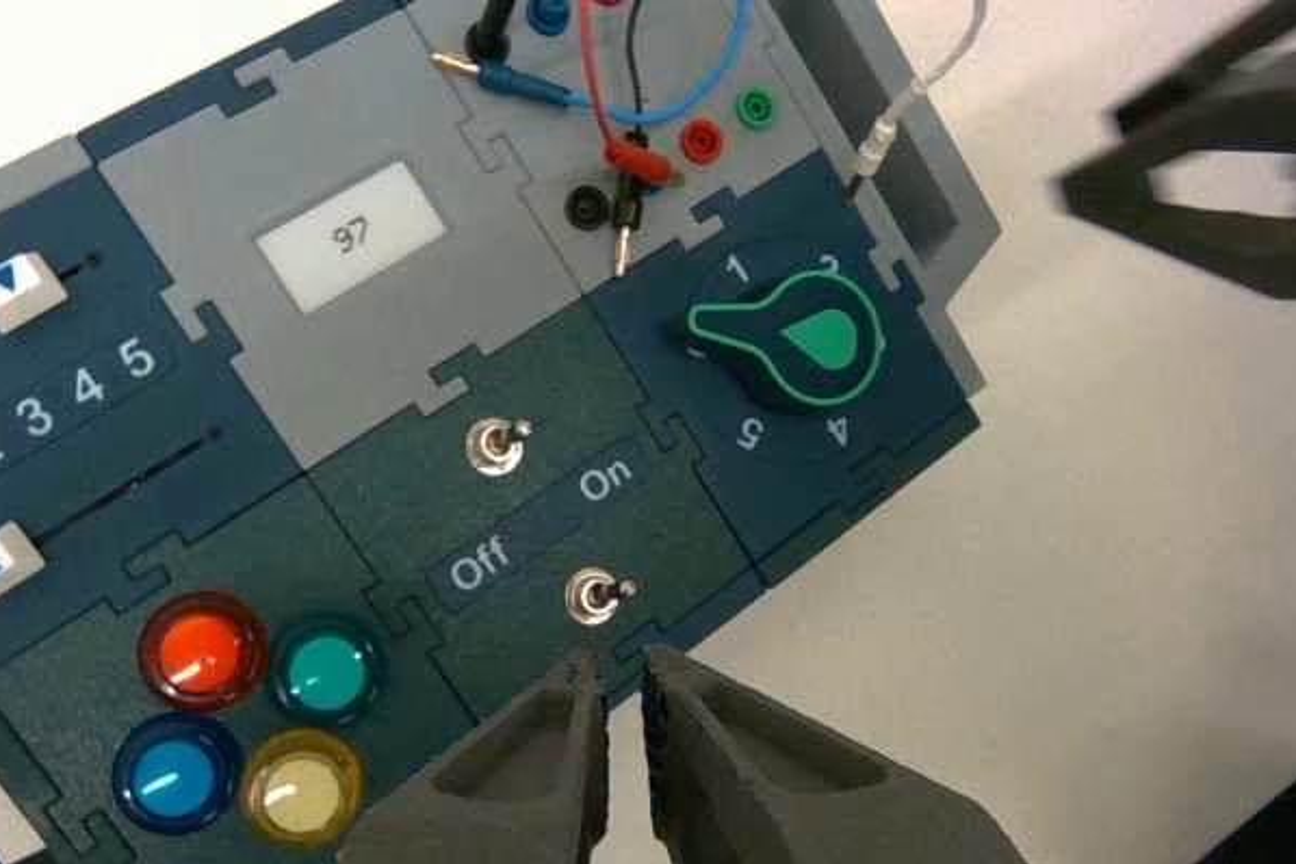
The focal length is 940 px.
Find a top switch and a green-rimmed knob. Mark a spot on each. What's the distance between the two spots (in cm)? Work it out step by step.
Top switch: at (18, 291), depth ≈ 23.6 cm
Green-rimmed knob: at (796, 341), depth ≈ 28.6 cm
Offset in the image plane ≈ 20.9 cm
Depth offset = 28.6 - 23.6 = 5.0 cm
Straight-line distance = √(offset in the image plane² + depth offset²) = √(20.9² + 5.0²) = 21.5 cm
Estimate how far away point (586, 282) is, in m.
0.292
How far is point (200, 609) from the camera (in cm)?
25.4
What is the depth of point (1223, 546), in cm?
45.5
